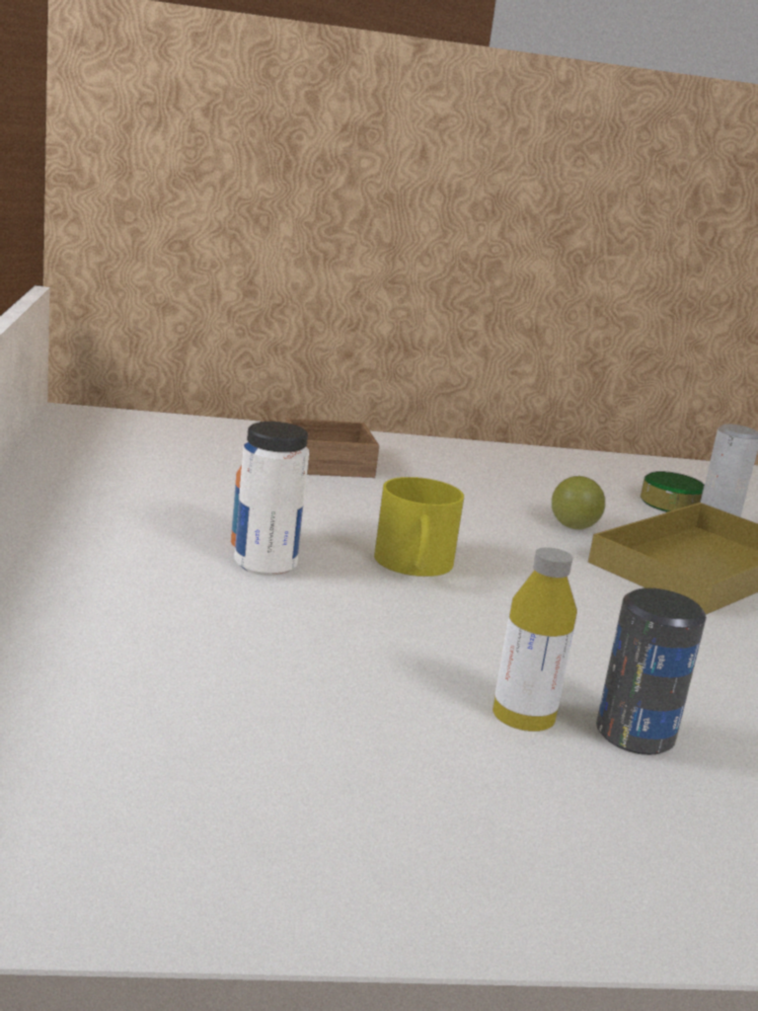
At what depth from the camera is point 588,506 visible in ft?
4.400

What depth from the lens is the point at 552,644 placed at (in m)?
0.885

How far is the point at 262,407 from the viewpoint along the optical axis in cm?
172.8

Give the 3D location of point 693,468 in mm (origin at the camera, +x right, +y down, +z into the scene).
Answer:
(481, -57, 1700)

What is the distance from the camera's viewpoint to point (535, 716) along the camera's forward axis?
90.7 cm

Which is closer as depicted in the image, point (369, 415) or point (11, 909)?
point (11, 909)

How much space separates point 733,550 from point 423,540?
0.458 meters

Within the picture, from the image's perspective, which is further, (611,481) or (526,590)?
(611,481)

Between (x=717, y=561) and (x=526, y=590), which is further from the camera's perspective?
(x=717, y=561)

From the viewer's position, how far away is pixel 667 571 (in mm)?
1205

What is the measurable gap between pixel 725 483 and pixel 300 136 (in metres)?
0.768

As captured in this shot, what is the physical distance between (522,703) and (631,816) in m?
0.130

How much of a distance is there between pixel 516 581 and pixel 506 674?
30.4cm

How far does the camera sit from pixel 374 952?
65.4 cm

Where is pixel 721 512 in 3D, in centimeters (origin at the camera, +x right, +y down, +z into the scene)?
(43.4, 0.9, 140.6)

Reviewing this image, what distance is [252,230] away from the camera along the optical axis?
5.355ft

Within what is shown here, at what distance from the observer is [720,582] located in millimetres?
1177
